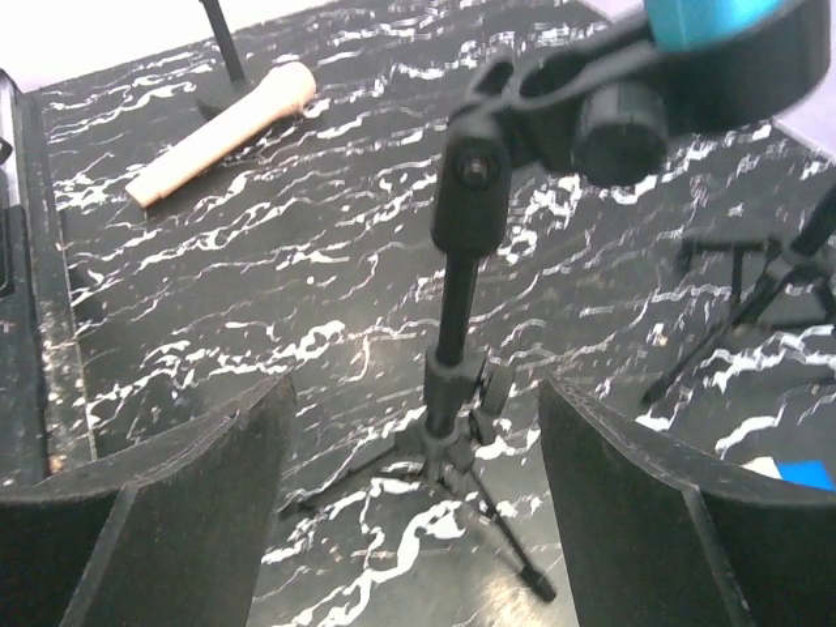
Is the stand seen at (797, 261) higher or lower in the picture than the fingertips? higher
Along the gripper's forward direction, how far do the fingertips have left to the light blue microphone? about 0.9 inches
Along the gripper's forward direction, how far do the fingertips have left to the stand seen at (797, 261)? about 5.7 inches
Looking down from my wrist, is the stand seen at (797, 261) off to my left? no
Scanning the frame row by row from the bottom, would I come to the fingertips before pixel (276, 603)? no
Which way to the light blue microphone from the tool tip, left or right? right
